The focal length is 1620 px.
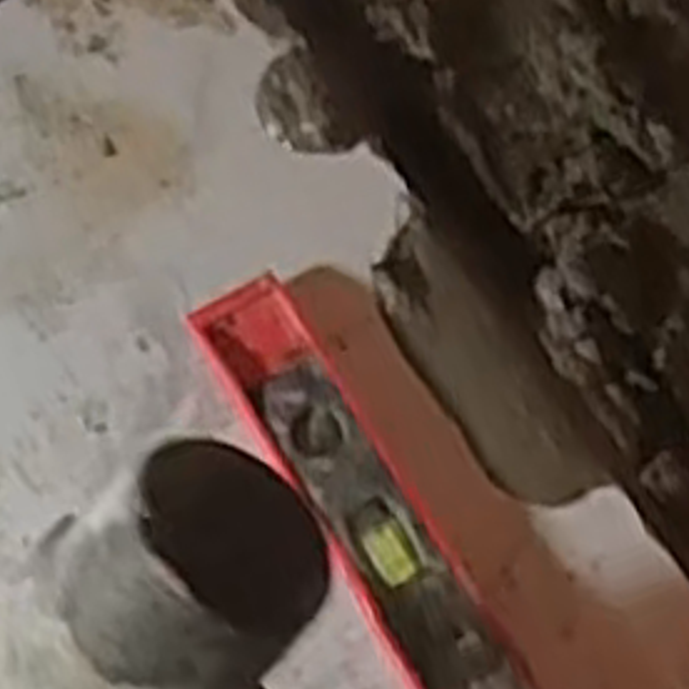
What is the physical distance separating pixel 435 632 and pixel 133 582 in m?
0.189

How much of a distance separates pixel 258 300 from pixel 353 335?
0.038 meters

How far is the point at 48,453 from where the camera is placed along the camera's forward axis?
0.596 metres

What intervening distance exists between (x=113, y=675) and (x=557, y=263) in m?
0.289

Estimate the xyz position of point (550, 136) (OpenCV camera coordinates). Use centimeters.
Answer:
(8.3, -8.4, 66.1)

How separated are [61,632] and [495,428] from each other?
22.6 centimetres

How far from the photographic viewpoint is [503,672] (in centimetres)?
56.0

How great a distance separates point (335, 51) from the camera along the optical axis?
2.171 ft

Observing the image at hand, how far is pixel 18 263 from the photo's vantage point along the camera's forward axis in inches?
24.53

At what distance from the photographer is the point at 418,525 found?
577 millimetres

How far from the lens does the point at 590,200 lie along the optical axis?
2.132 feet

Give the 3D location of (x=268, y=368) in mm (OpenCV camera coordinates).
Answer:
(-28, 9, 600)

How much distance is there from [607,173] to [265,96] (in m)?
0.140

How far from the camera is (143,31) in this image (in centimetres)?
66.3

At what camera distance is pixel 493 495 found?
0.588 m

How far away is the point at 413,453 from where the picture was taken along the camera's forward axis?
23.13 inches

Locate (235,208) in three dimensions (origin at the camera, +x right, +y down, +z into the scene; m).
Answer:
(-0.042, -0.053, 0.633)

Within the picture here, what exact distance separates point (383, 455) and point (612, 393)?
0.095 metres
